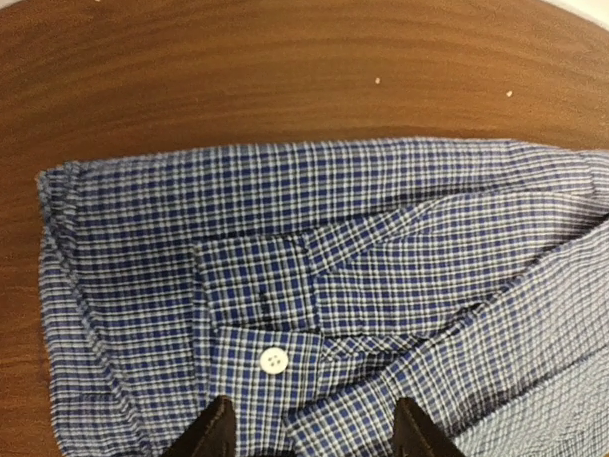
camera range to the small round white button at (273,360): 6 in
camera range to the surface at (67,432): 5 in
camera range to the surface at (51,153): 6 in
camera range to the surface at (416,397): 6 in
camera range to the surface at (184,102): 7 in
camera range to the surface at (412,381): 6 in
